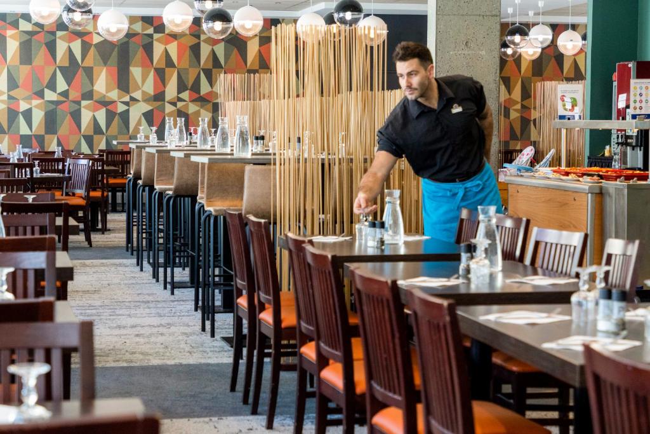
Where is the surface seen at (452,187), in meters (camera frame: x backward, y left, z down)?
(-5.20, -0.70, -0.16)

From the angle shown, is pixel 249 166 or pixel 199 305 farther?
pixel 199 305

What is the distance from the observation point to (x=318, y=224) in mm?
5496

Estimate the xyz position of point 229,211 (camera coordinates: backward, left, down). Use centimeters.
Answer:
(-480, 49, -3)

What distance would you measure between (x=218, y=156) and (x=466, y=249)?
3.39 m

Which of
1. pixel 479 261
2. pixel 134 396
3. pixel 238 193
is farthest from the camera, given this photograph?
pixel 238 193

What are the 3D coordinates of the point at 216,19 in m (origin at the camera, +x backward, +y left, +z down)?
(-10.63, 1.22, -2.22)

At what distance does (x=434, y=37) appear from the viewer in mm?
6465

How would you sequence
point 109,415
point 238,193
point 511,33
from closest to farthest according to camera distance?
point 109,415 < point 238,193 < point 511,33

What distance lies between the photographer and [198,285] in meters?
7.27

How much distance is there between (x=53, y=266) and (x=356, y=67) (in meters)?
2.70

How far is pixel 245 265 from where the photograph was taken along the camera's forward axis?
4688 millimetres

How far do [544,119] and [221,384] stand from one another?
1086 centimetres

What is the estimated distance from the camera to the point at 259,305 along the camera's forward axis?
457 centimetres

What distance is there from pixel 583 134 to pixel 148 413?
12492 mm

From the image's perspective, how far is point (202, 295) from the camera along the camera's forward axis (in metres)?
6.49

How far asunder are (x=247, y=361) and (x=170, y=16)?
6666mm

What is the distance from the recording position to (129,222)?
10.3 metres

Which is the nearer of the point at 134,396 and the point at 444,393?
the point at 444,393

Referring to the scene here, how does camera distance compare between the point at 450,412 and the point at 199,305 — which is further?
the point at 199,305

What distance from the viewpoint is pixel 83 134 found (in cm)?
1719

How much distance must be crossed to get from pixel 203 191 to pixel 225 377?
7.94 ft

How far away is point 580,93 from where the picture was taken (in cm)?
848
